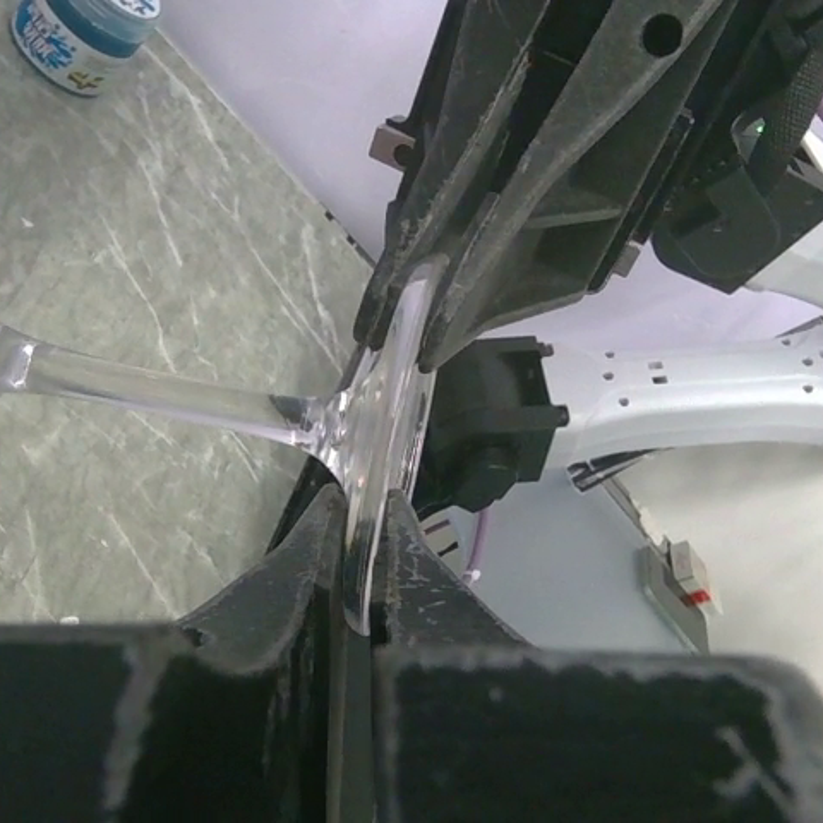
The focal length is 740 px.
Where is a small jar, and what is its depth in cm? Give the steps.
Location: (79, 35)
Opposite edges: (18, 48), (138, 48)
Size in the image = 138 − 18 = 120 px
Real size ≈ 7.0 cm
Depth = focal length × real size / size in the image = 740 × 7.0 / 120 = 43.2 cm
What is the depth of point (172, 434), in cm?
40.7
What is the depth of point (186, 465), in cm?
40.5
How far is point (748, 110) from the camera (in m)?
0.250
